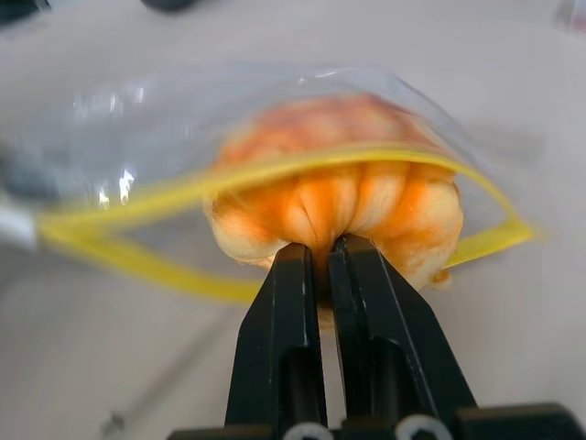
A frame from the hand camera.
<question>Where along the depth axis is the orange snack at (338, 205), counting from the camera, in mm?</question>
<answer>91</answer>
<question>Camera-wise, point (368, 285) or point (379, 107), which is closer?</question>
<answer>point (368, 285)</answer>
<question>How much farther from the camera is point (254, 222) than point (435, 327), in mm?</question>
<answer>33</answer>
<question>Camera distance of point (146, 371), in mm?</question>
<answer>142</answer>
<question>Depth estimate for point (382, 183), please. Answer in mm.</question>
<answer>94</answer>
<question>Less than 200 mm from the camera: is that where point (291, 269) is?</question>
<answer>Yep</answer>
